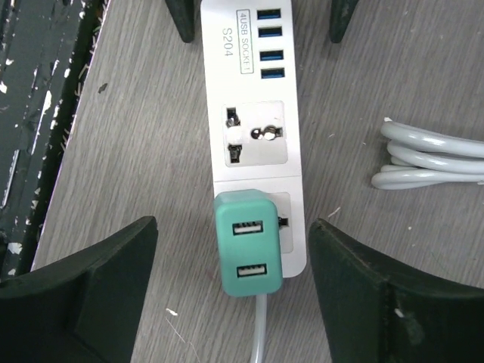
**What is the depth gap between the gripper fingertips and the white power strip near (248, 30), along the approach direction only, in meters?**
0.092 meters

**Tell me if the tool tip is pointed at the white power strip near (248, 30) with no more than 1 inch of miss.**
nope

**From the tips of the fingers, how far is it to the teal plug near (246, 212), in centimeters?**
1.9 centimeters

